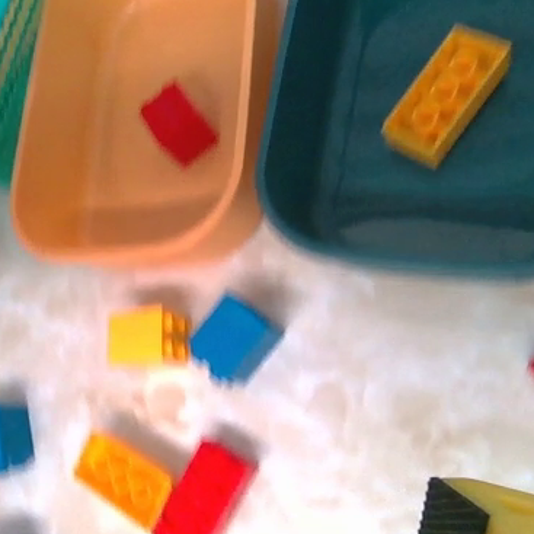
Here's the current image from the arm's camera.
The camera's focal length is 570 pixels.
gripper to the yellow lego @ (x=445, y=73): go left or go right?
right
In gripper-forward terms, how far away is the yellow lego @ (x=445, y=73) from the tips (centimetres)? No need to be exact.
roughly 25 cm
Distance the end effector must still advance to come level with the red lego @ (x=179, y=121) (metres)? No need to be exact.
roughly 0.30 m
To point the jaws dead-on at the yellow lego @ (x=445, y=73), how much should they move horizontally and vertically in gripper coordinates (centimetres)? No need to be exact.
right 14 cm, up 5 cm
